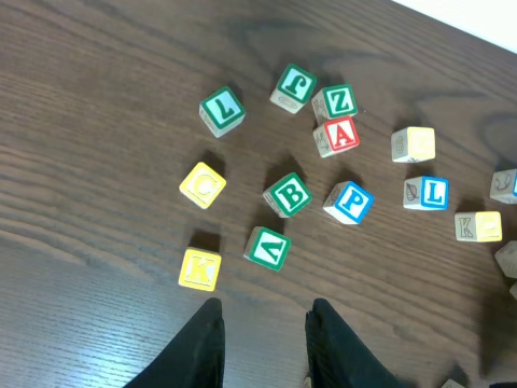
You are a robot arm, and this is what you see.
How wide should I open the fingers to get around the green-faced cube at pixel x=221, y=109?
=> I'd estimate 3.4 centimetres.
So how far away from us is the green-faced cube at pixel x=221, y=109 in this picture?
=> Approximately 30.4 centimetres.
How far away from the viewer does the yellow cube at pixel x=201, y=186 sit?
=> I'd estimate 29.6 centimetres.
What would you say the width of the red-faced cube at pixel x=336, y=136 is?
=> About 3.9 centimetres across.
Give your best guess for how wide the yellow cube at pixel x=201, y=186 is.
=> 3.0 centimetres wide.
